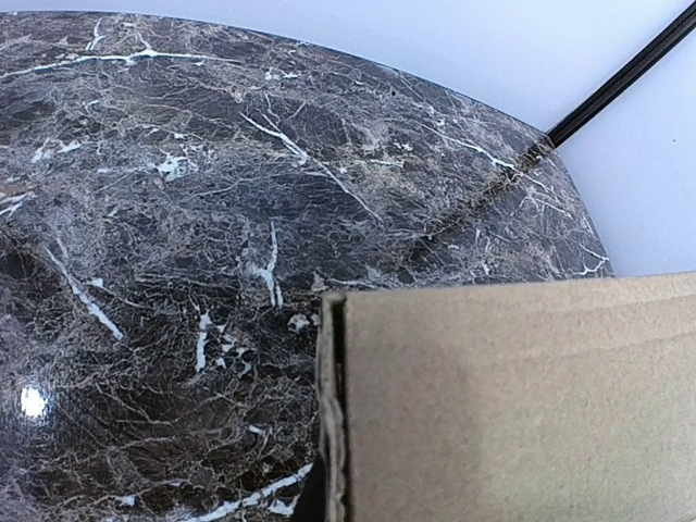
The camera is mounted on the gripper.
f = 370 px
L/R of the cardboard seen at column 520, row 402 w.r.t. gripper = right
